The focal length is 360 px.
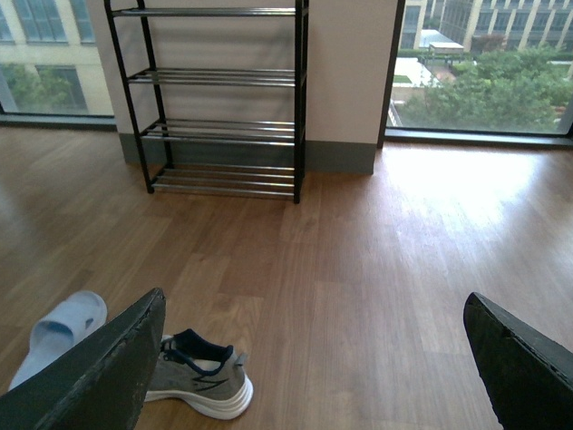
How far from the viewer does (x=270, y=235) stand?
0.978 m

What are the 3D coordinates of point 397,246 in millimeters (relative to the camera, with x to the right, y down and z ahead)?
(292, 83, 948)

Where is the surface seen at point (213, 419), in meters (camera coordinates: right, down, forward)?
(-0.117, 0.328, 0.569)

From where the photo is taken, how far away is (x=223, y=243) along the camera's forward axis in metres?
0.943

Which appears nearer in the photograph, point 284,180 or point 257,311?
point 257,311

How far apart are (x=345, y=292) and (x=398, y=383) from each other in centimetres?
22.4

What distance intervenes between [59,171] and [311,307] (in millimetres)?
1065

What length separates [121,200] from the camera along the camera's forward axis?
3.662 feet

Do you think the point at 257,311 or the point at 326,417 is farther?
the point at 257,311

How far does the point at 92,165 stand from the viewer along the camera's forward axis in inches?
52.03

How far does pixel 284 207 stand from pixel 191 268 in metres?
0.361

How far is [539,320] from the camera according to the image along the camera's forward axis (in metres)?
0.734

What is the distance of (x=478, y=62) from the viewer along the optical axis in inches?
59.06

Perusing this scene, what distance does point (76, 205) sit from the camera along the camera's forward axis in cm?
108.9

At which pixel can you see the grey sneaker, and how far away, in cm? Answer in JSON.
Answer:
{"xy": [199, 374], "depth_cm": 55.3}

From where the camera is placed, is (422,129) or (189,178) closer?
(189,178)

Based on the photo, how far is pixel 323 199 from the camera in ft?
3.789

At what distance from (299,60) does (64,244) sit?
0.789 metres

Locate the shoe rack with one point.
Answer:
(223, 99)
